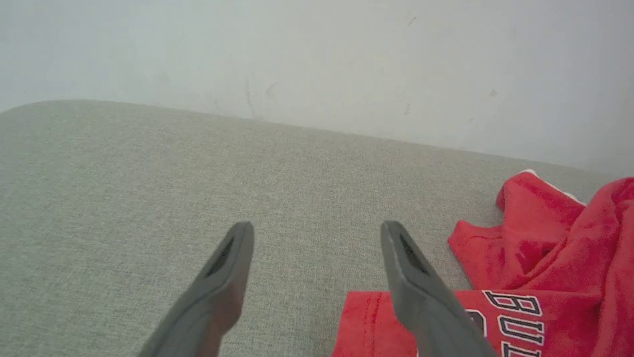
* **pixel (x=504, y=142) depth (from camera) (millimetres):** 553
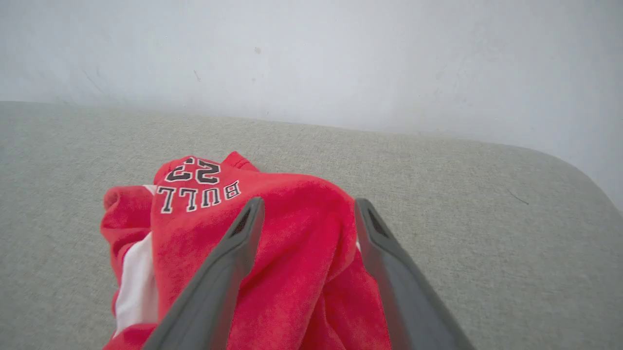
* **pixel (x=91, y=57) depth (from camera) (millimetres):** 421
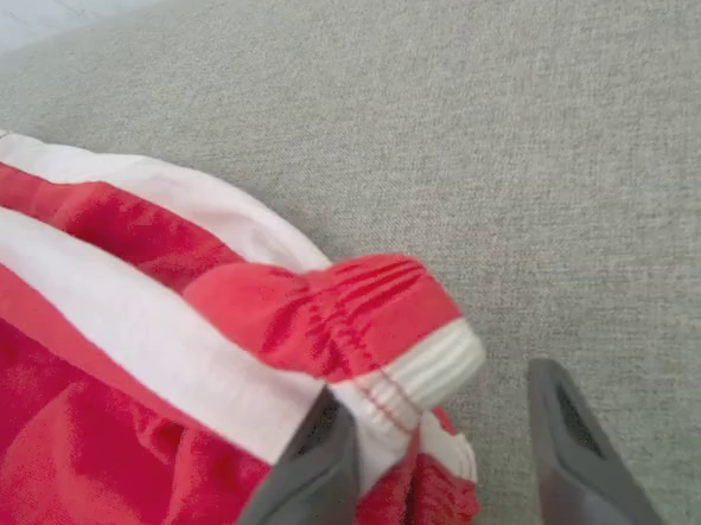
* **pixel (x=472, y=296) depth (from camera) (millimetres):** 143
